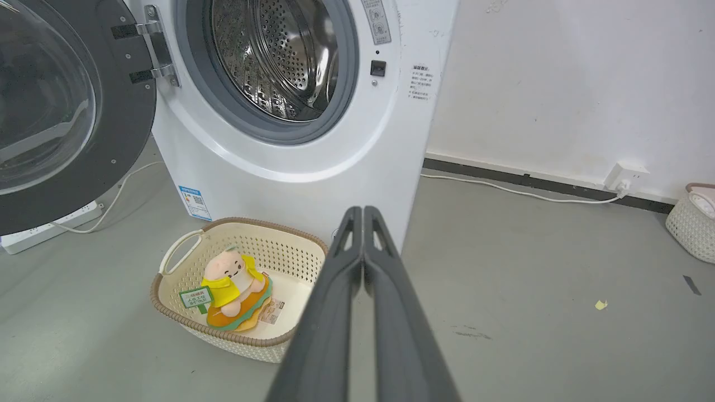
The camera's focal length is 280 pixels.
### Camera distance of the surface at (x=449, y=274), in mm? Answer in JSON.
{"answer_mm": 705}

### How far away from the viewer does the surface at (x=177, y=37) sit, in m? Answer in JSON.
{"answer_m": 0.479}

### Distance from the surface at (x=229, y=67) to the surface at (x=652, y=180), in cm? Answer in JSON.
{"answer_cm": 130.5}

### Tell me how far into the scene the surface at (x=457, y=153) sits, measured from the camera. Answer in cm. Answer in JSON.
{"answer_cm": 101.2}

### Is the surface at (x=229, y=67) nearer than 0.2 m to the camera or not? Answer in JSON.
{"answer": false}

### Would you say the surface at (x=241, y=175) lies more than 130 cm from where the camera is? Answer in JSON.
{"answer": false}

